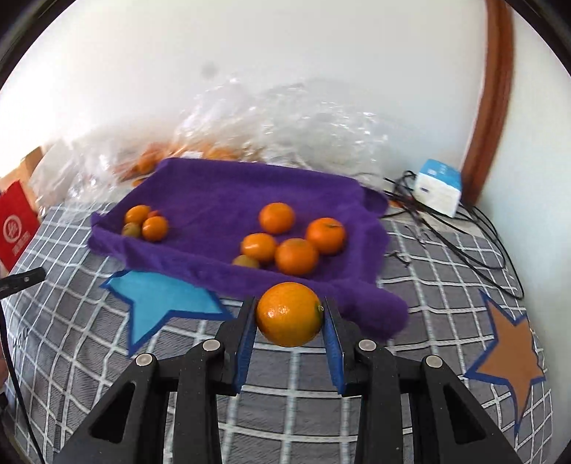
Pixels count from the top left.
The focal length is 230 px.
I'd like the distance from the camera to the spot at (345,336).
That's 7.9 centimeters.
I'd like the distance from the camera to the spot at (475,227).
That's 33.2 centimeters.
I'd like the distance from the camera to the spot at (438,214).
That's 34.4 centimeters.
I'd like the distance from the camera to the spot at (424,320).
That's 17.7 centimeters.
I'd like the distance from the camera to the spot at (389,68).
That's 34.3 centimeters.
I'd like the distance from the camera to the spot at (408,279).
That's 21.7 centimeters.
